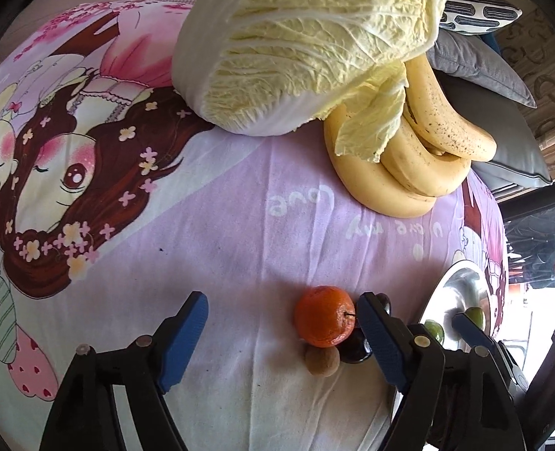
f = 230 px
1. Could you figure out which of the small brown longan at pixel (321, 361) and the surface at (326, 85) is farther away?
the small brown longan at pixel (321, 361)
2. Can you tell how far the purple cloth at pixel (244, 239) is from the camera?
14.6 cm
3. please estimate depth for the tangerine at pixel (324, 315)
12.8 cm
